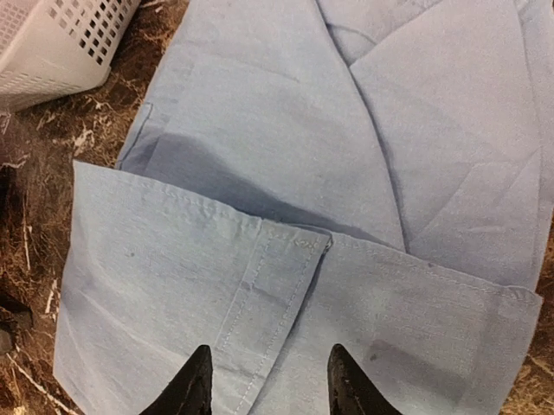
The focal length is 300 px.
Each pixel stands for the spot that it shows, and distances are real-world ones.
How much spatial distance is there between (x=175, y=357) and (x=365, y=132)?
14.3 centimetres

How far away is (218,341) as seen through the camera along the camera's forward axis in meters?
0.128

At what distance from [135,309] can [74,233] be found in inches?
2.86

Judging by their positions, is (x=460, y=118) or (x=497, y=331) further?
(x=460, y=118)

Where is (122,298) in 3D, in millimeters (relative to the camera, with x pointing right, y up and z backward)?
(-82, -51, -146)

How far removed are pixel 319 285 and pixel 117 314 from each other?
0.115 metres

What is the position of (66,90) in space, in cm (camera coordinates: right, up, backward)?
(-19.3, 11.2, -22.1)

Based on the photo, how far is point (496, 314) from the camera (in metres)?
0.092

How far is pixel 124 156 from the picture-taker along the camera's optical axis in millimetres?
187

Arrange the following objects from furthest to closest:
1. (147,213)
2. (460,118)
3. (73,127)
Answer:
1. (73,127)
2. (147,213)
3. (460,118)

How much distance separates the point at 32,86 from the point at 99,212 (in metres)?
0.169

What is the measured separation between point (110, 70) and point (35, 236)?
178 millimetres

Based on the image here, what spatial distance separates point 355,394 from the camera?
0.062 metres

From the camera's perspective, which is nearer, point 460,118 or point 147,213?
point 460,118

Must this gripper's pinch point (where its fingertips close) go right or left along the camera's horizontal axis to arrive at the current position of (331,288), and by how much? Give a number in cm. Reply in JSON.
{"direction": "right", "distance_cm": 2.6}

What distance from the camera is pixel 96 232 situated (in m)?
0.155

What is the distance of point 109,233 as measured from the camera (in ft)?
0.495

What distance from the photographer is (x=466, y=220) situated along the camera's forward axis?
10.9cm

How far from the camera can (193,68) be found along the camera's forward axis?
0.570 feet

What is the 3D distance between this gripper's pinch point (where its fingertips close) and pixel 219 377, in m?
0.047

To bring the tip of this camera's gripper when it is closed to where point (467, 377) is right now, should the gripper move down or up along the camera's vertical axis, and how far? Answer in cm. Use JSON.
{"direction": "down", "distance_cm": 1.9}

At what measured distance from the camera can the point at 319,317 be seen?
4.71 inches

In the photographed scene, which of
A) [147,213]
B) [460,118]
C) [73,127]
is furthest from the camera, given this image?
[73,127]

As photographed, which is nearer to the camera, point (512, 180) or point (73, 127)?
point (512, 180)

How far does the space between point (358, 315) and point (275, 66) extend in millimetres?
135

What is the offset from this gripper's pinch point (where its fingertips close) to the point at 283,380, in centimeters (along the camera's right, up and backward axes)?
(0.6, -2.5, -2.2)

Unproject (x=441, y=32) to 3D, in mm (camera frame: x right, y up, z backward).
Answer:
(93, 95, -123)
